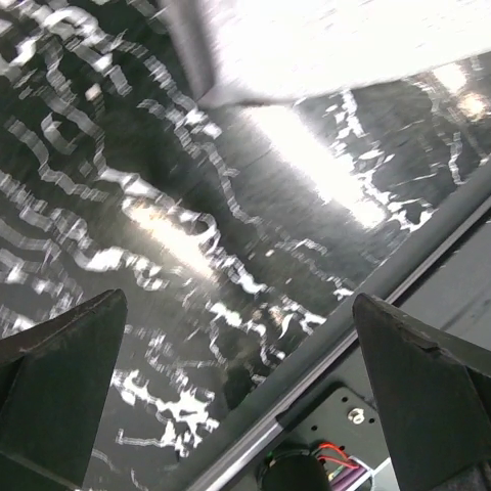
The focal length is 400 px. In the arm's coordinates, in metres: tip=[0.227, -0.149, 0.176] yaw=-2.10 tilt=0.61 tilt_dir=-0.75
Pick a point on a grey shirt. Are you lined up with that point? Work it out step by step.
Grey shirt: at (346, 46)
Where the gripper would land if it went straight down: (210, 215)
Error right in the picture: about 0.094 m
Error up in the picture: about 0.121 m
Picture right, in the arm's axes = (cos(yaw), sin(yaw)) = (cos(-2.10), sin(-2.10)) = (-0.505, -0.863)
Picture up, in the arm's axes = (-sin(yaw), cos(yaw)) = (0.863, -0.505)
Move = error right * picture right + error up * picture up = 0.094 * (-0.505, -0.863) + 0.121 * (0.863, -0.505) = (0.057, -0.142) m
New position = tip + move = (0.227, -0.149) + (0.057, -0.142) = (0.284, -0.291) m
Length of the move = sqrt(0.057^2 + (-0.142)^2) = 0.153 m
Lined up (within 0.02 m)? 0.153 >= 0.02, so no
